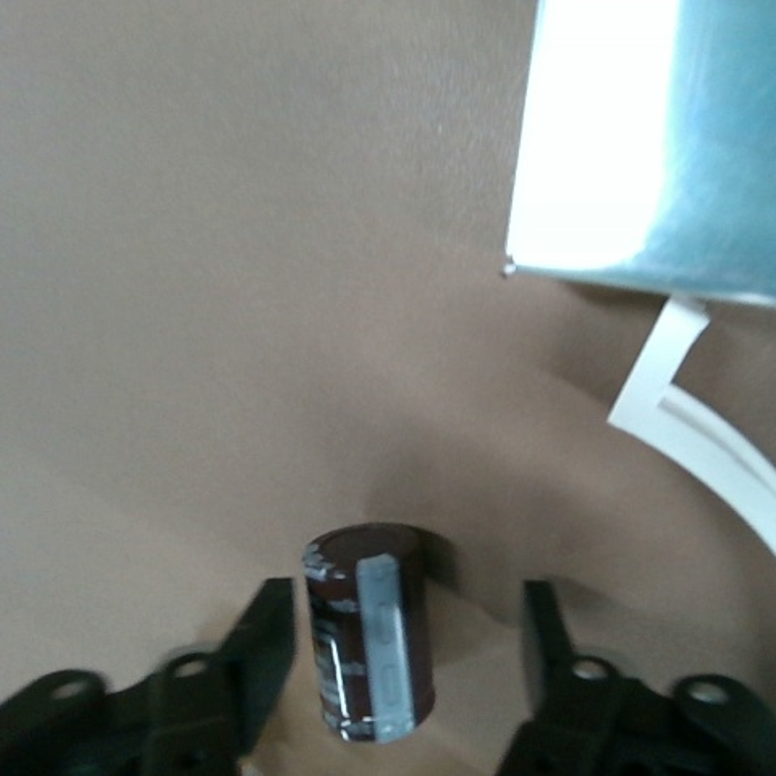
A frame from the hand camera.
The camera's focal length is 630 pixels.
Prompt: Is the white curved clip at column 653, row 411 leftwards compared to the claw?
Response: no

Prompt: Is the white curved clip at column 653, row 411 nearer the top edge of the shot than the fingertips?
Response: yes

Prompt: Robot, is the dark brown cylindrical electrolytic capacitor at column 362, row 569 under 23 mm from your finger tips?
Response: no

